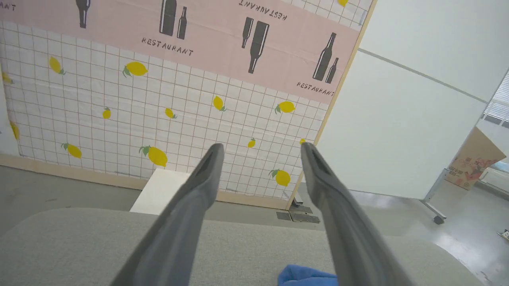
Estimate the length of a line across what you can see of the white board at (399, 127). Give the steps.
Actual size ≈ 78.7 cm
Endpoints: (371, 192), (422, 76)
Size in pixels = √((422 - 371)² + (192 - 76)²) = 127 px
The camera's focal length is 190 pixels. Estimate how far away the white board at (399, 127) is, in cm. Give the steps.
Depth = focal length · actual size / size in pixels = 190 · 78.7 / 127 = 117.7 cm
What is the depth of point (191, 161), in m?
0.876
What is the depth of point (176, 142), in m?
0.833
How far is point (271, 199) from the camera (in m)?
1.016
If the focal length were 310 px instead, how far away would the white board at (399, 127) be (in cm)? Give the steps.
Depth = focal length · actual size / size in pixels = 310 · 78.7 / 127 = 192.1 cm
